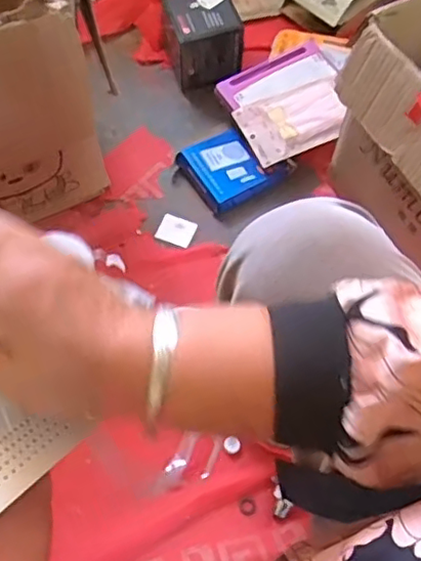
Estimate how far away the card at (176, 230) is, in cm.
95.5
